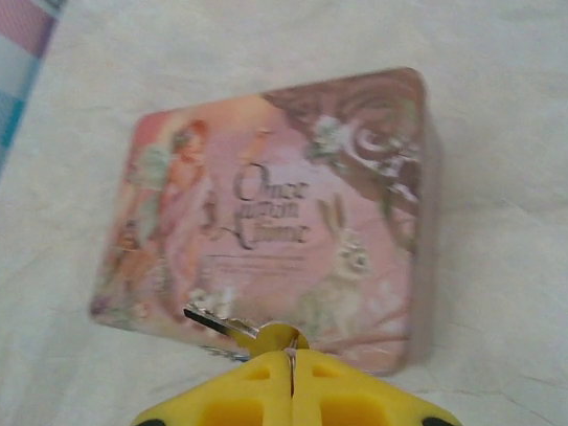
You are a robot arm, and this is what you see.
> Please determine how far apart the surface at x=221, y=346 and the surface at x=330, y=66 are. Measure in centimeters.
27.0
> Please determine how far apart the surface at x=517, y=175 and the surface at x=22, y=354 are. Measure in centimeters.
54.8
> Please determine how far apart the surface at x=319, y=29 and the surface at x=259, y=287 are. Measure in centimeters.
27.8
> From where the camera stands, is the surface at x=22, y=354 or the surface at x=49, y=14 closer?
surface at x=22, y=354
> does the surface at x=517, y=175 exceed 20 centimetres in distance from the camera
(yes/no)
Yes
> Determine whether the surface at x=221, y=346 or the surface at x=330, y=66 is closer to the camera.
surface at x=221, y=346
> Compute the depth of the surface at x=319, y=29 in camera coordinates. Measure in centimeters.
40.6
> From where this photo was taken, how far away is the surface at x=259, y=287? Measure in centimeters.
25.3
